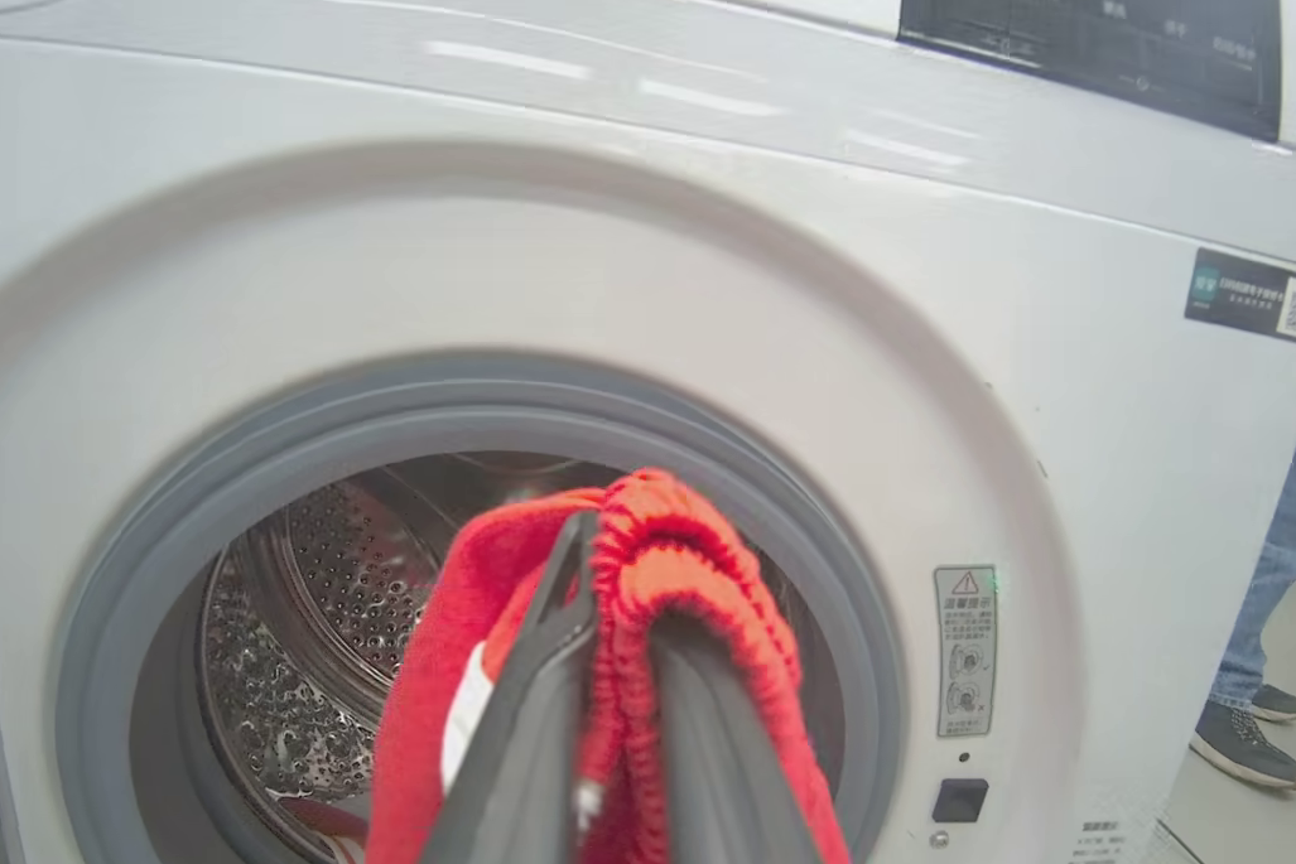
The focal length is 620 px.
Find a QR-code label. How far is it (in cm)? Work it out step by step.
Pixel: (1256, 293)
Opposite edges: (1248, 332), (1264, 263)
Size in pixels = sqrt((1264 - 1248)**2 + (332 - 263)**2) = 71 px
Actual size ~ 2.4 cm
Distance from the camera = focal length * actual size / size in pixels = 620 * 2.4 / 71 = 21.0 cm
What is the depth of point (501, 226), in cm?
17.9
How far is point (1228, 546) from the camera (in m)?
0.22
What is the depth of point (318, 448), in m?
0.18
